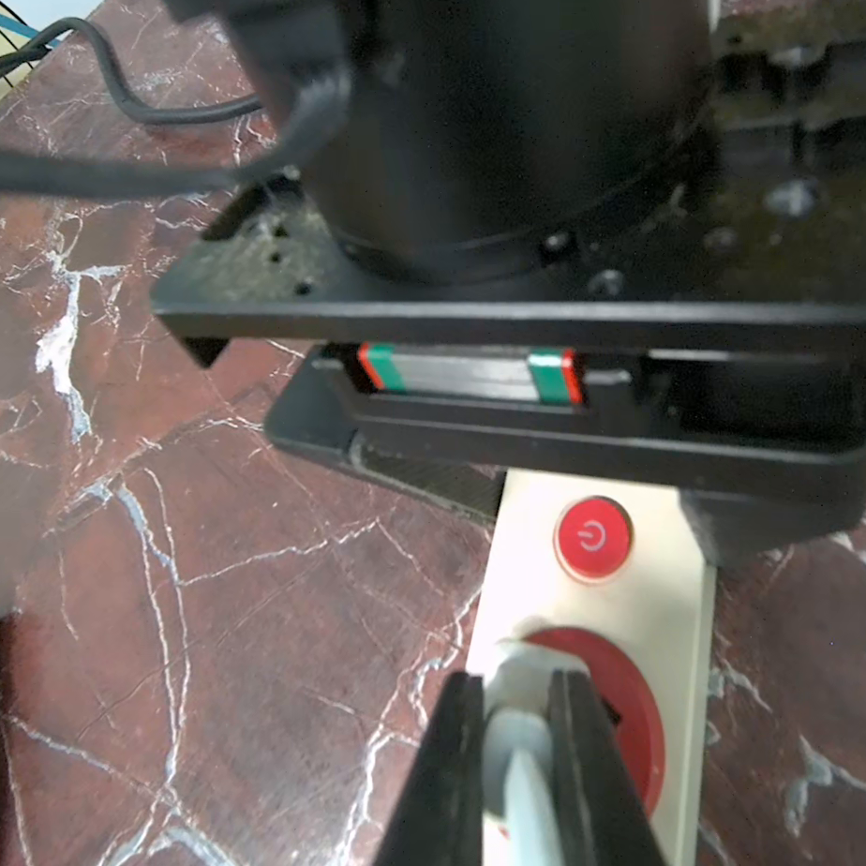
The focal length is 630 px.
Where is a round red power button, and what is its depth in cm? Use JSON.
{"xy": [592, 537], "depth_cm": 13.3}
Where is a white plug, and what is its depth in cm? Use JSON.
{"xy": [513, 673], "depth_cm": 10.0}
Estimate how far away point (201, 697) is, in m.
0.176
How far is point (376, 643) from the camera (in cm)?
16.8
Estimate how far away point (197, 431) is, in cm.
22.1
